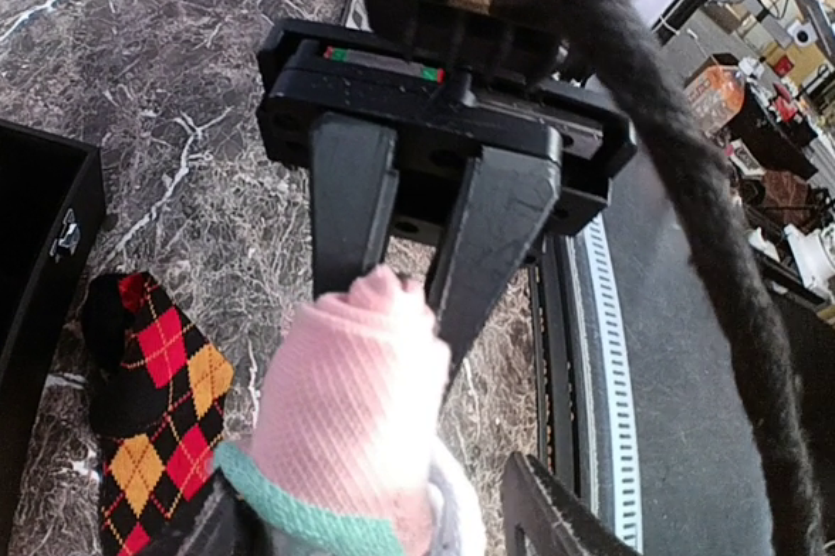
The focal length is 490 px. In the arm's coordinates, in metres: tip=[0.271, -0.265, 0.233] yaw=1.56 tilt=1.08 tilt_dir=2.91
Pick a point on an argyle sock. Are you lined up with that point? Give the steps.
Argyle sock: pixel (158, 409)
Where the gripper would land if it went straight down: (380, 484)
Gap right in the image ~ -0.059 m
Gap up in the image ~ 0.051 m
Image right, in the arm's axes = (cos(yaw), sin(yaw)) = (cos(1.56), sin(1.56)) = (0.011, 1.000)
Image up, in the arm's axes = (-sin(yaw), cos(yaw)) = (-1.000, 0.011)
Move = gap right * image right + gap up * image up = -0.059 * (0.011, 1.000) + 0.051 * (-1.000, 0.011) = (-0.052, -0.058) m
New position = tip + move = (0.271, -0.265) + (-0.052, -0.058) = (0.219, -0.323) m
Length of the move = sqrt((-0.052)**2 + (-0.058)**2) = 0.078 m
Lined up (within 0.02 m)? 0.078 >= 0.02, so no
